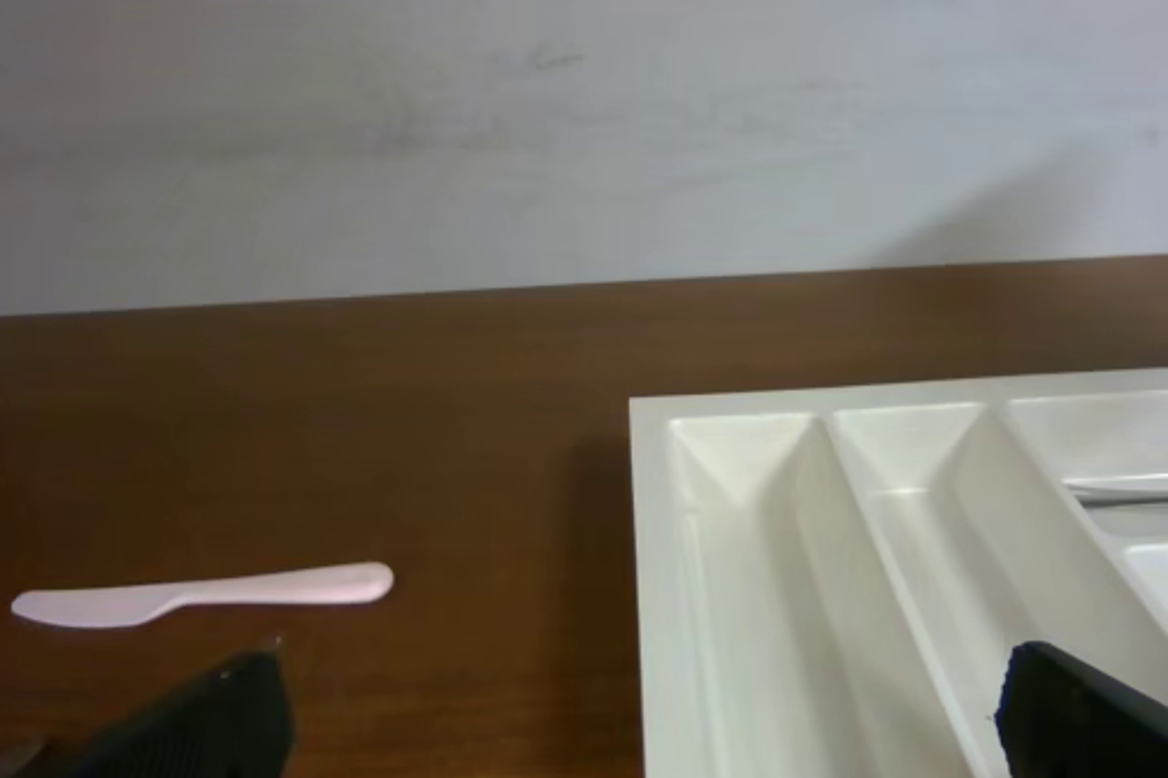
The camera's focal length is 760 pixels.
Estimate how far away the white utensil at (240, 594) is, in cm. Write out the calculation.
Real size ~ 17.0 cm
Edges: (17, 614), (390, 581)
Apparent size = sqrt((390 - 17)**2 + (614 - 581)**2) = 374 px
Distance = focal length * real size / apparent size = 760 * 17.0 / 374 = 34.5 cm
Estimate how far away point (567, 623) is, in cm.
32.1
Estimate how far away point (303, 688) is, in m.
0.30
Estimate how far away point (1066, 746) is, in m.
0.08
